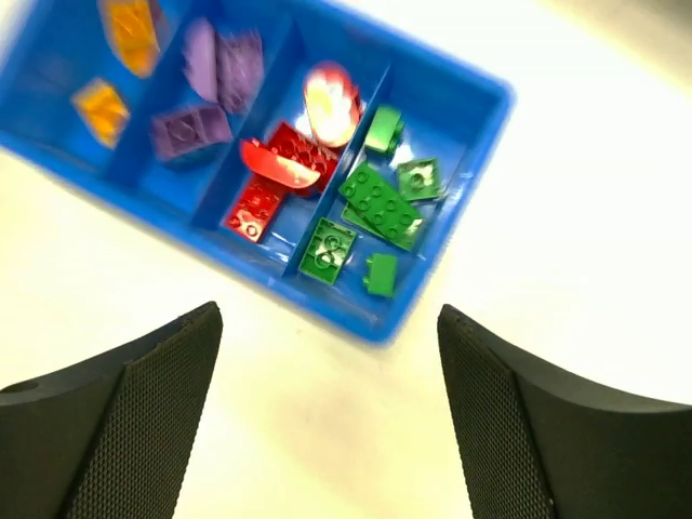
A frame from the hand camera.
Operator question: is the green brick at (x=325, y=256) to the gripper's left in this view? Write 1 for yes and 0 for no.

1

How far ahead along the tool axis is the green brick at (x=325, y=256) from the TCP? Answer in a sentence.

Counting only the direction the gripper points, the green brick at (x=325, y=256) is ahead of the jaw tips by 6.0 in.

